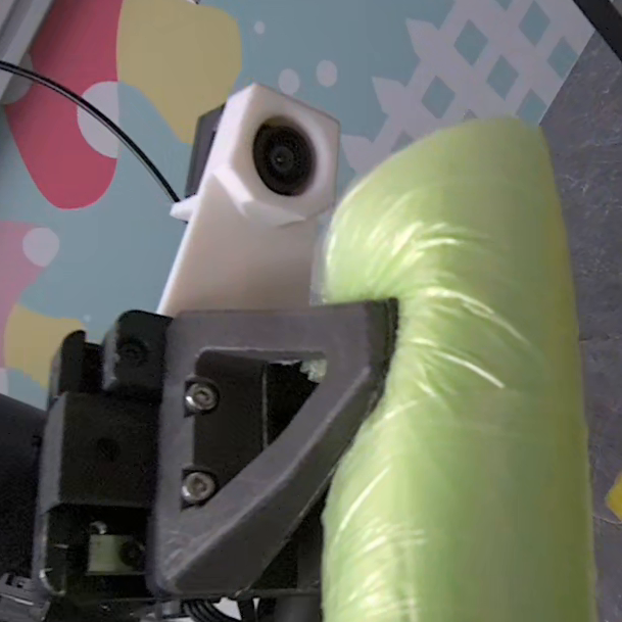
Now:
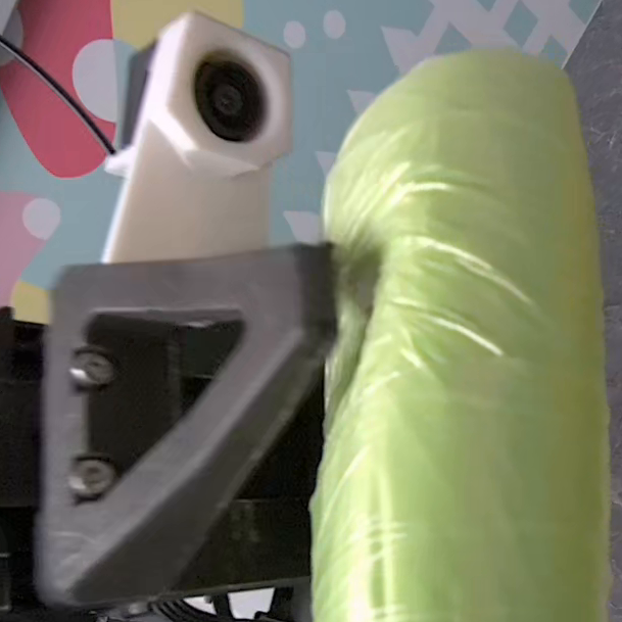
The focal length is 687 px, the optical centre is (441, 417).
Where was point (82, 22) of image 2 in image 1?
[88, 65]
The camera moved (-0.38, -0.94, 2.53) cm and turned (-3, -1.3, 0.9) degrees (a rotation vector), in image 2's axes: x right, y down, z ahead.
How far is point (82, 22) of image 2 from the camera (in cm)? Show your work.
In image 1: (88, 65)
Lens distortion: small, but non-square pixels can throw off triangulation
Estimated depth ≈ 52.3 cm
